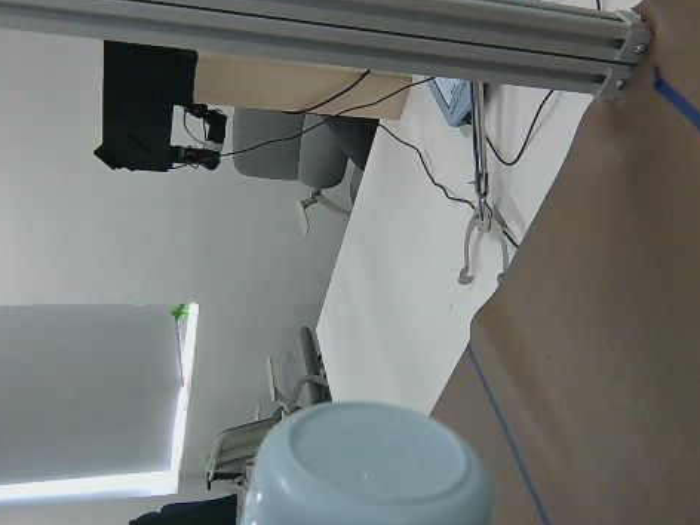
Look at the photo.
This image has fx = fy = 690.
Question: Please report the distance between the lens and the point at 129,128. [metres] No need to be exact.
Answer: approx. 1.23 m

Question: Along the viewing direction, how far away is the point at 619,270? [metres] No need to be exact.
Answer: approx. 0.59 m

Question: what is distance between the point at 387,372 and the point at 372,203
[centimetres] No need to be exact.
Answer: approx. 36 cm

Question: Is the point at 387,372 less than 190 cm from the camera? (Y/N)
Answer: Y

